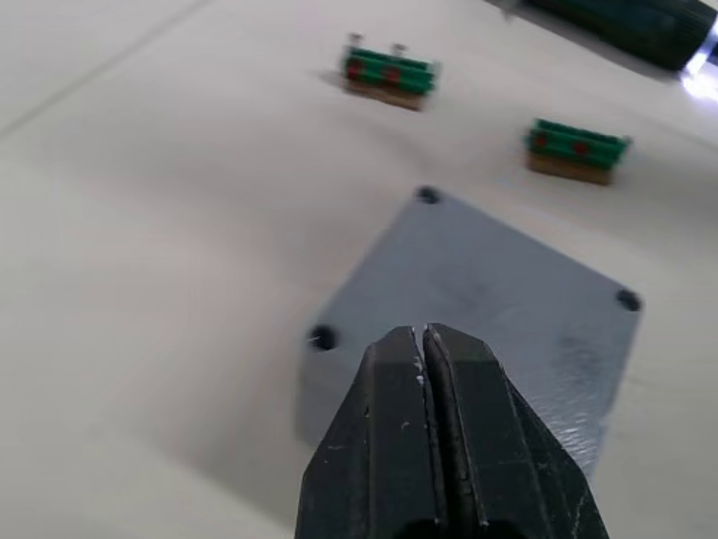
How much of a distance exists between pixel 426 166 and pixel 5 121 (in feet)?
0.613

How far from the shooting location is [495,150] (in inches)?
11.47

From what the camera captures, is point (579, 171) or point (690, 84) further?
point (690, 84)

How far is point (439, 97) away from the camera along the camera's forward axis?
0.312 meters

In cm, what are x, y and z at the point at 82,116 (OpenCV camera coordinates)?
(-12.3, -6.8, 26.1)

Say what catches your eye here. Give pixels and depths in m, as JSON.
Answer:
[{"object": "screwdriver", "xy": [627, 13], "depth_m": 0.358}]

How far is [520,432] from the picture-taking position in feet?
0.214

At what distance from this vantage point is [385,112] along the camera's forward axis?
0.975 ft

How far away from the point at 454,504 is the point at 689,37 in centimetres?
38.7

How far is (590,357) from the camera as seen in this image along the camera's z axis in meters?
0.151

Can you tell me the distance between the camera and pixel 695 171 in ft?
1.013

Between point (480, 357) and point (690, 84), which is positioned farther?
point (690, 84)

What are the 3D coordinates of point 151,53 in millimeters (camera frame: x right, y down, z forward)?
(-105, -109, 299)

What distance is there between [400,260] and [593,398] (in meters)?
0.065

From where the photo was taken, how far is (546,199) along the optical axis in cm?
27.4

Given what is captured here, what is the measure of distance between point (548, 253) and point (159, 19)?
25.5 cm

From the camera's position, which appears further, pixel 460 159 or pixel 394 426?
pixel 460 159

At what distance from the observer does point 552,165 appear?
0.290m
